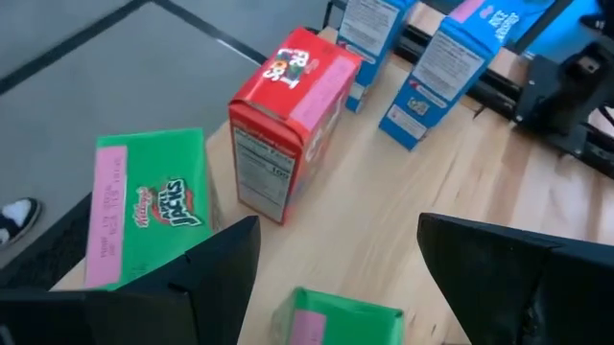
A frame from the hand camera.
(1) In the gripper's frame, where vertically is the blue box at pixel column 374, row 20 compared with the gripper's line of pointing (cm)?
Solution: 8.4cm up
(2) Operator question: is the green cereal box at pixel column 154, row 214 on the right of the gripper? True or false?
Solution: False
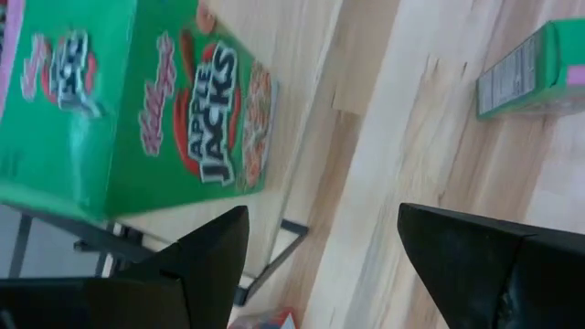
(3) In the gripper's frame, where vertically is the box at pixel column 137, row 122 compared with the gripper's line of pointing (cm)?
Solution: 3.9cm up
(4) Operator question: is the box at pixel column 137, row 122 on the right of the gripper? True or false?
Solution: False
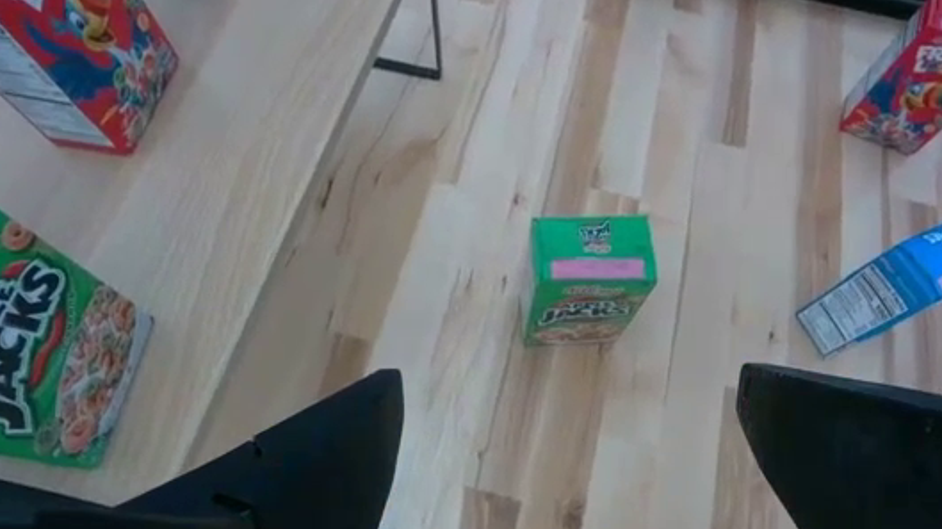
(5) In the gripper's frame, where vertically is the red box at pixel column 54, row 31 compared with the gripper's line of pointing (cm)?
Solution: 7.8cm up
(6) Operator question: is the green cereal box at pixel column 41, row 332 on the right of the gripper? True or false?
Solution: False
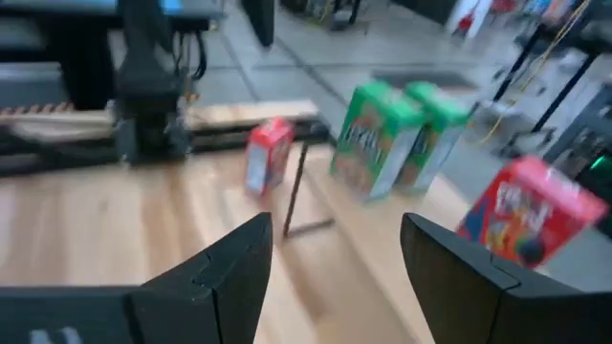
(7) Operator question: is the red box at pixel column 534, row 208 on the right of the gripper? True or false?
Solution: True
